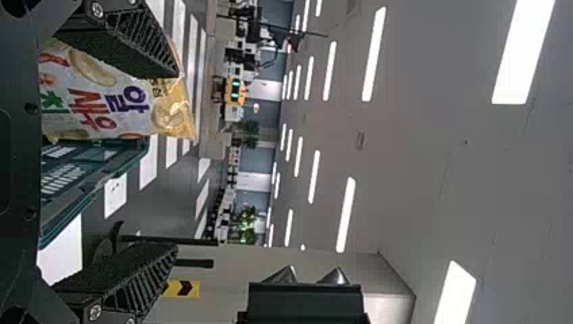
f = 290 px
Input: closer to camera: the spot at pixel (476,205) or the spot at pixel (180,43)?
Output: The spot at pixel (476,205)
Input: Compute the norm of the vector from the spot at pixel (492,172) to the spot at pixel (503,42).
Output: 2.9 ft
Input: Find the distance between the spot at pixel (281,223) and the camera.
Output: 33.7 ft
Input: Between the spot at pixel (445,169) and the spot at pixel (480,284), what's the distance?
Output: 2.9 ft
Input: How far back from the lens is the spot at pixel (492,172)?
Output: 6.3 ft
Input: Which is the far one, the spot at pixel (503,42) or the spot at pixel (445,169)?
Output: The spot at pixel (445,169)
